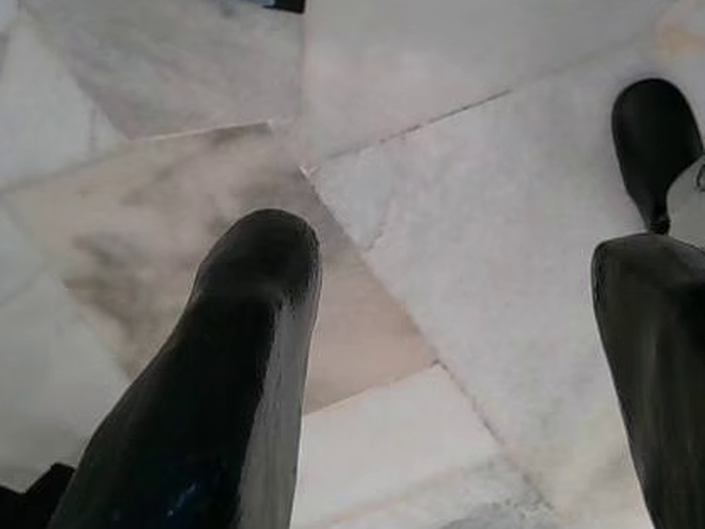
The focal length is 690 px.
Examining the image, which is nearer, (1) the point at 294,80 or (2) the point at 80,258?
(1) the point at 294,80

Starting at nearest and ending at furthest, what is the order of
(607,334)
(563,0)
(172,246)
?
(607,334) → (563,0) → (172,246)

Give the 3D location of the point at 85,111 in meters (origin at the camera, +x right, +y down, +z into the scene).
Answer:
(-0.276, -0.160, 0.721)

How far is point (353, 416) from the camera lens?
2.337 feet

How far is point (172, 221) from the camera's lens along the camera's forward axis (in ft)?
2.367

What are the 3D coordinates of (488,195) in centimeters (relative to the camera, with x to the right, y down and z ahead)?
(12.7, -6.4, 62.6)

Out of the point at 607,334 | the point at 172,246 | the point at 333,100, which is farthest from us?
the point at 172,246

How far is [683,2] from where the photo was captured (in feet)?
1.796

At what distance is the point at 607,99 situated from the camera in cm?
58.1

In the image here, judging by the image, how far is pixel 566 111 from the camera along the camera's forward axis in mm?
592

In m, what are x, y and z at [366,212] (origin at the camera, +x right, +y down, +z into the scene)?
(0.014, -0.050, 0.661)

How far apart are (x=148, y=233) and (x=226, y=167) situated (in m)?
0.116

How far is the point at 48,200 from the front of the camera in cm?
76.0

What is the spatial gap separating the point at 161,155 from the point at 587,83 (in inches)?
16.66

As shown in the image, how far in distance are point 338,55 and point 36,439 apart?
1.932ft

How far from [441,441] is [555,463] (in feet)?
0.370

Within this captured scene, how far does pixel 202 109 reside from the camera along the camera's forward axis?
0.684 m

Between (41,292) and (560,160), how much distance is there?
581 mm

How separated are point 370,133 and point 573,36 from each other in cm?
20.4

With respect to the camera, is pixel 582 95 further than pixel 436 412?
No

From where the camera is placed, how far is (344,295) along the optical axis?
686 mm

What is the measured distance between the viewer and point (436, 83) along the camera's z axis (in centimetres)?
61.8

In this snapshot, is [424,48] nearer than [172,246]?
Yes
